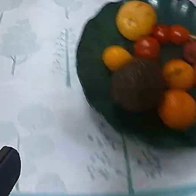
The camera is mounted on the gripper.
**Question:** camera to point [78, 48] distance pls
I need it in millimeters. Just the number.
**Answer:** 281

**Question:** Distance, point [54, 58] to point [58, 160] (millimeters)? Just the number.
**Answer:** 136

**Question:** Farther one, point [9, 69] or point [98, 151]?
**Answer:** point [9, 69]

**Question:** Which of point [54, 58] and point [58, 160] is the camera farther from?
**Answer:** point [54, 58]

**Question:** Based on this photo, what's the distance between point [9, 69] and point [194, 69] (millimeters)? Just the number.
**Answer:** 243

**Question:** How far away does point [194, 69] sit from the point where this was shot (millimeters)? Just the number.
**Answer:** 270

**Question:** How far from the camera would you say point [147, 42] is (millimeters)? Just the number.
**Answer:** 281

